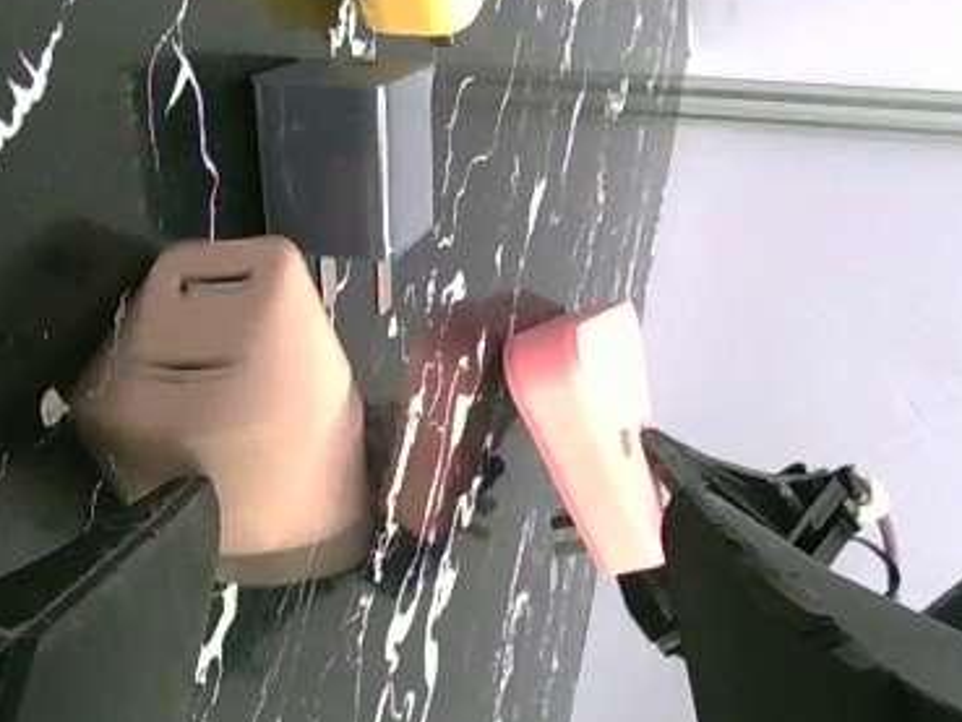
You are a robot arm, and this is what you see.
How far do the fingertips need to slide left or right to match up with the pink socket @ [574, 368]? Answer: 0.045m to the right.
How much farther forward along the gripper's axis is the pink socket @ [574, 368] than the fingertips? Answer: 0.170m.
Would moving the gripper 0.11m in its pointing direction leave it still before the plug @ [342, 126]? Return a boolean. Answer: False
